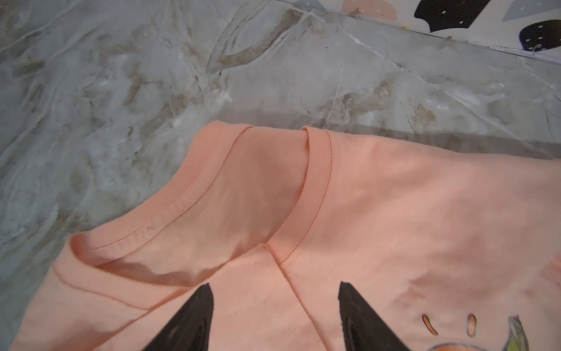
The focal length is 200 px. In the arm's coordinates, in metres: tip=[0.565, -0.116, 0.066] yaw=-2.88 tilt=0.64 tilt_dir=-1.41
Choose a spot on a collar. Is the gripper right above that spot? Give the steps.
Collar: pixel (316, 182)
Going straight down, the gripper lands at: (270, 272)
Offset right in the image ≈ 0.033 m
Offset up in the image ≈ 0.060 m
Image right, in the arm's axes = (cos(yaw), sin(yaw)) = (cos(-2.88), sin(-2.88)) = (-0.966, -0.259)
Image up, in the arm's axes = (-sin(yaw), cos(yaw)) = (0.259, -0.966)
Move = offset right × image right + offset up × image up = 0.033 × (-0.966, -0.259) + 0.060 × (0.259, -0.966) = (-0.016, -0.067) m
Goal = tip + move = (0.565, -0.116) + (-0.016, -0.067) = (0.549, -0.183) m
Distance to move = √((-0.016)² + (-0.067)²) = 0.069 m
Lined up (within 0.02 m)? 0.069 ≥ 0.02, so no
